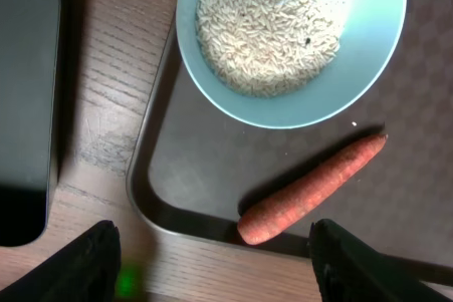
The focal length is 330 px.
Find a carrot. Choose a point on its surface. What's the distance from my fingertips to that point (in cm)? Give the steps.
Where the fingertips would meet: pixel (209, 237), depth ~ 9.5 cm
Carrot: pixel (273, 215), depth ~ 24.2 cm
Forward = object depth - fingertip depth = 24.2 - 9.5 = 14.7 cm
Right of the fingertips ~ 4.7 cm
Down from the fingertips ~ 3.6 cm
Straight-line distance = sqrt(forward**2 + right**2 + down**2) = sqrt(14.7**2 + 4.7**2 + 3.6**2) = 15.8 cm
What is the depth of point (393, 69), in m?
0.232
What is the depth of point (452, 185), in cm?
27.9
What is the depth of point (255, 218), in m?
0.247
